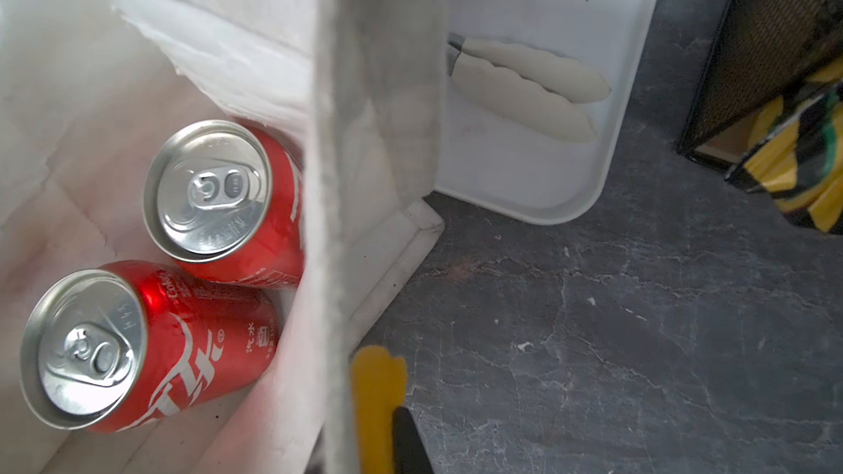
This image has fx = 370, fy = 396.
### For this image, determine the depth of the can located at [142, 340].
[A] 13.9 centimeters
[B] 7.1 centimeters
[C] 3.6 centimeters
A

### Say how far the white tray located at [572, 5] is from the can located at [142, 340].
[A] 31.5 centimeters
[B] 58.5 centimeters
A

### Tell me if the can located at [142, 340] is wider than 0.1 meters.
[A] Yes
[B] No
B

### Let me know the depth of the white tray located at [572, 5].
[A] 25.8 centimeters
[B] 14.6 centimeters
A

